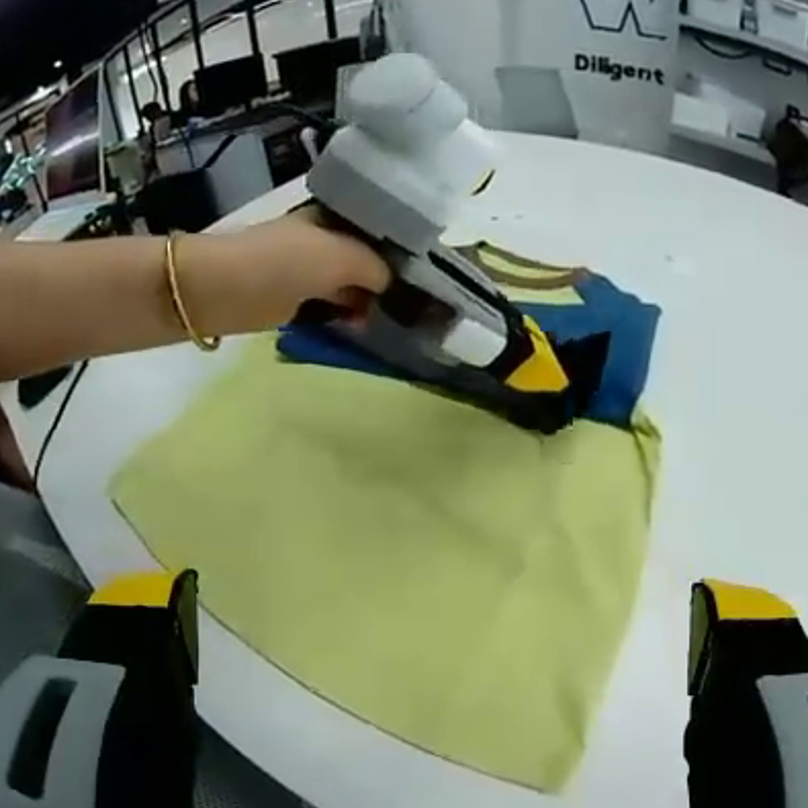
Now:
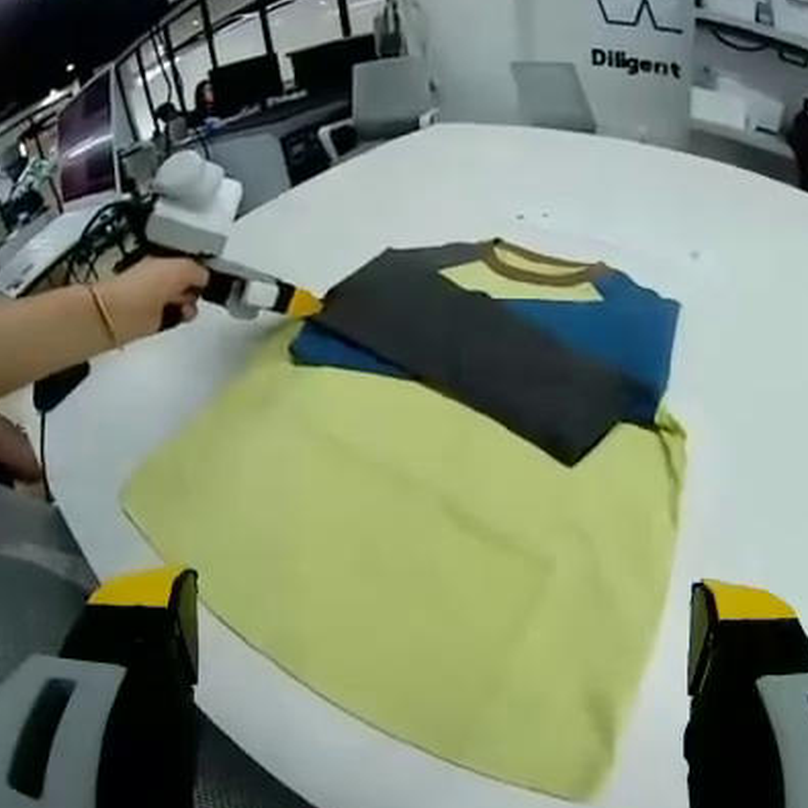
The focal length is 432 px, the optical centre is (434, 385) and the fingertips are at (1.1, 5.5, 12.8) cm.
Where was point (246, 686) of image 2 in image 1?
[230, 675]
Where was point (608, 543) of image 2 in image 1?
[583, 540]
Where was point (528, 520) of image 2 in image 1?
[506, 517]
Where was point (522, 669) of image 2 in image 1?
[497, 664]
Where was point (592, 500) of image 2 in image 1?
[569, 498]
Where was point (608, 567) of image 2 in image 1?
[582, 564]
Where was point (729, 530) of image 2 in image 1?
[703, 530]
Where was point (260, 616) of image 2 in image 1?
[244, 603]
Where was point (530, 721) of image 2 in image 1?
[503, 713]
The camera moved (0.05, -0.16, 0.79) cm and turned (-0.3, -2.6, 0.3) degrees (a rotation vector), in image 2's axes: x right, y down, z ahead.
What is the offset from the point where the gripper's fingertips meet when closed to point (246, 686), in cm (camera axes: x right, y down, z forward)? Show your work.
Same point in image 1: (230, 675)
Lens distortion: too large to triangulate
Estimated depth ≈ 17.8 cm
Right of the camera ≈ -10.3 cm
Down from the camera ≈ 16.5 cm
From the fingertips = (right, down, depth) − fingertips = (-10.3, 16.5, 17.8) − (1.1, 5.5, 12.8) = (-11.4, 11.0, 5.0) cm
Between the fingers? no
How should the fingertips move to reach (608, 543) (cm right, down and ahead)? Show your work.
Same point in image 1: (583, 540)
Lens distortion: too large to triangulate
Estimated depth ≈ 22.1 cm
Right of the camera ≈ 9.9 cm
Down from the camera ≈ 9.0 cm
From the fingertips = (right, down, depth) − fingertips = (9.9, 9.0, 22.1) − (1.1, 5.5, 12.8) = (8.8, 3.5, 9.3) cm
Between the fingers? no
